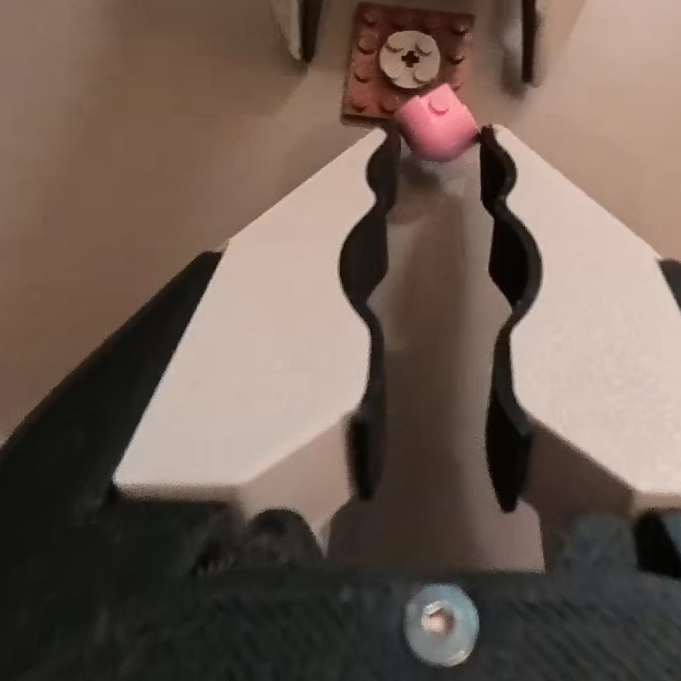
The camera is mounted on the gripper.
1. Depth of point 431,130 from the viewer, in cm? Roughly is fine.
14 cm.
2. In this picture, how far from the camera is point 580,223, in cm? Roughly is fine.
9 cm.
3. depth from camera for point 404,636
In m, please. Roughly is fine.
0.06 m.
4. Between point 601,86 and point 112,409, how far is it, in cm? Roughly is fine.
14 cm.
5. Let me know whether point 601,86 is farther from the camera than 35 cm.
No.
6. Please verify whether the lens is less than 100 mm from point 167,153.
No.
